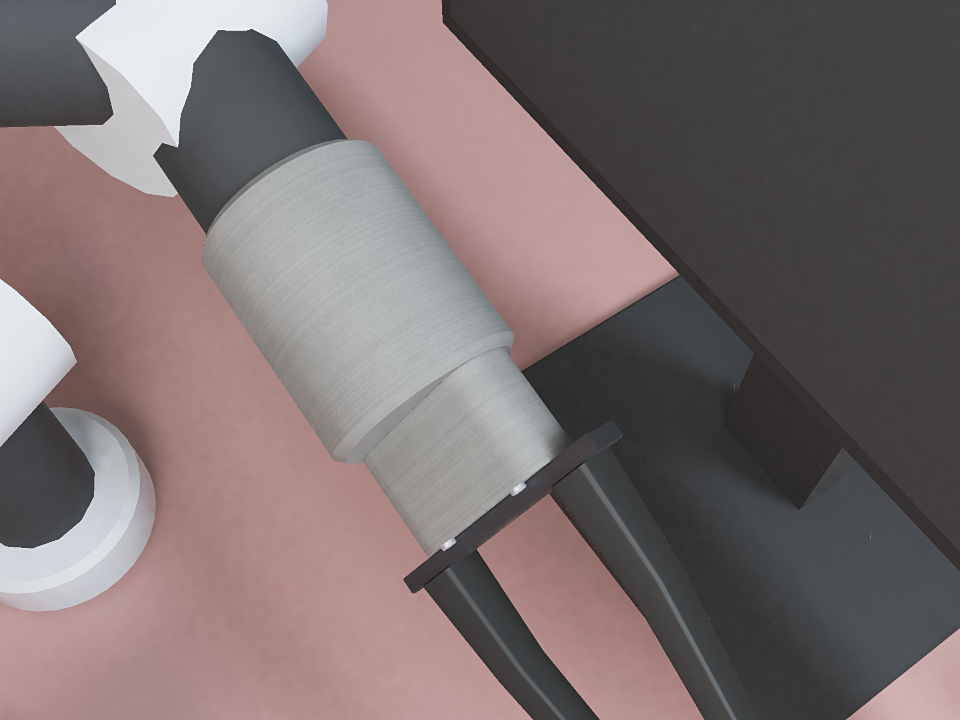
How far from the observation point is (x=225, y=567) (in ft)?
1.64

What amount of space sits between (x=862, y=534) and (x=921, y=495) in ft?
0.36

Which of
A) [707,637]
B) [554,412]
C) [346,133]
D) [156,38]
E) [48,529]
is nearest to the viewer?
[707,637]

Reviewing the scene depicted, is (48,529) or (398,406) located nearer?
(398,406)

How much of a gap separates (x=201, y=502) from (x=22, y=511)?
0.310ft

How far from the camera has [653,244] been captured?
1.545 feet

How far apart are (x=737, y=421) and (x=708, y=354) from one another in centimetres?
4.9

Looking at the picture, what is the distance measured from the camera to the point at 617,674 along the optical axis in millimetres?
475

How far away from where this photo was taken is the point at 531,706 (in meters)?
0.31

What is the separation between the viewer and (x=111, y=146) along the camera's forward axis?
0.34m

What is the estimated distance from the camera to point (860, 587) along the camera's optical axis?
484 millimetres

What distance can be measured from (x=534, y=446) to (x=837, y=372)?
163 millimetres

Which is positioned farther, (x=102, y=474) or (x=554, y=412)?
(x=554, y=412)

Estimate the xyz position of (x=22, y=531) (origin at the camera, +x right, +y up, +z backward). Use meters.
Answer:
(-0.196, -0.074, -0.453)

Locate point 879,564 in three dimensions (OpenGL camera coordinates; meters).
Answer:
(0.185, -0.095, -0.489)

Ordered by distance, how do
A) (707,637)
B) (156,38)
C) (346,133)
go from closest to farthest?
(707,637) → (156,38) → (346,133)

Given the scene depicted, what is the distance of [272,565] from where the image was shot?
0.50m

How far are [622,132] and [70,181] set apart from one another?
346 mm

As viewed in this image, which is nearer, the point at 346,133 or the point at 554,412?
the point at 554,412

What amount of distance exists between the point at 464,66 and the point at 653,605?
0.46 m

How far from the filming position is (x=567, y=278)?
0.58 m

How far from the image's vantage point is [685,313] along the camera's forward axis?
558 mm

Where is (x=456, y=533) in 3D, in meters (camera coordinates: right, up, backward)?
(-0.007, -0.050, -0.306)
